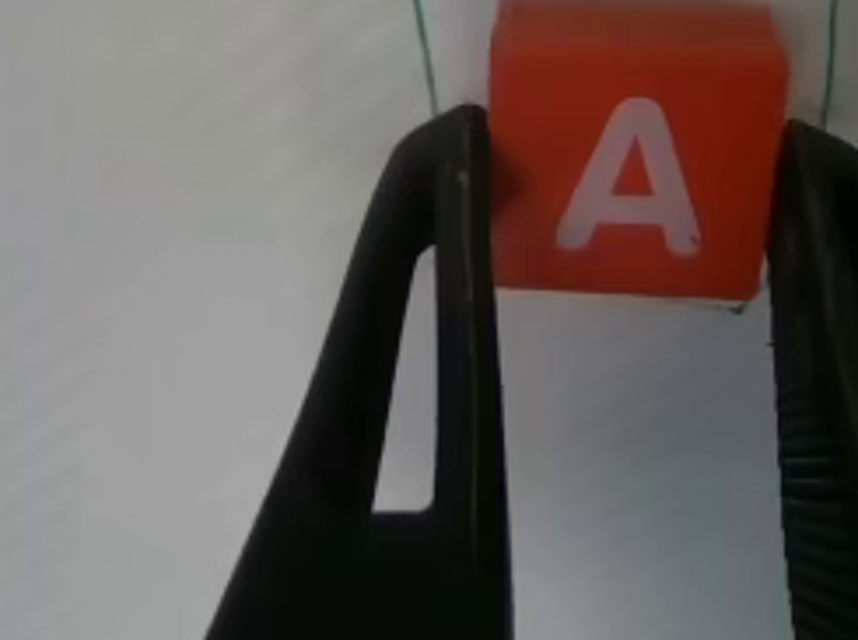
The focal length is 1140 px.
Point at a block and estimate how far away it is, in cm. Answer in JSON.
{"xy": [635, 103], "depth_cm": 11.3}
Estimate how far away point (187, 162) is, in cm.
13.6
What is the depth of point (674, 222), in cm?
11.8
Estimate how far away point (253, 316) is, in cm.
14.5
